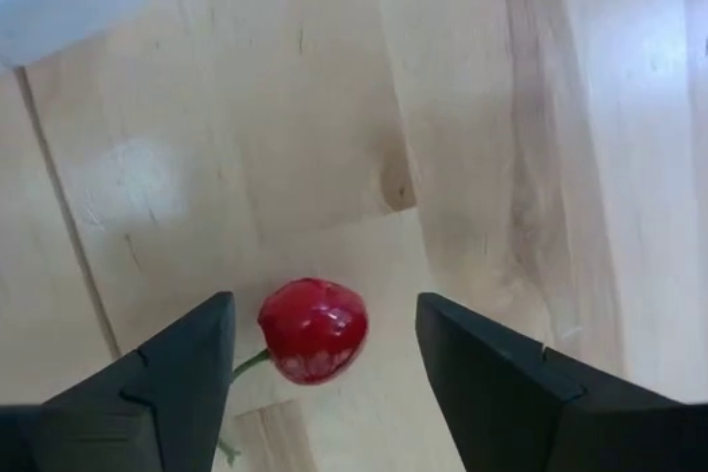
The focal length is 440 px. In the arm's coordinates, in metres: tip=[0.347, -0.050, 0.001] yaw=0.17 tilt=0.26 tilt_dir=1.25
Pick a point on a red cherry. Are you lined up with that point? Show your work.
Red cherry: pixel (315, 330)
Spot straight below the gripper: (338, 310)
Error right in the picture: about -0.008 m
Error up in the picture: about -0.003 m
Picture right, in the arm's axes = (cos(yaw), sin(yaw)) = (cos(0.17), sin(0.17)) = (0.986, 0.169)
Picture up, in the arm's axes = (-sin(yaw), cos(yaw)) = (-0.169, 0.986)
Move = error right * picture right + error up * picture up = -0.008 * (0.986, 0.169) + (-0.003) * (-0.169, 0.986) = (-0.007, -0.004) m
Target = tip + move = (0.347, -0.050) + (-0.007, -0.004) = (0.340, -0.054) m
Distance to move = sqrt((-0.007)^2 + (-0.004)^2) = 0.008 m
Lined up (within 0.02 m)? 0.008 < 0.02, so yes
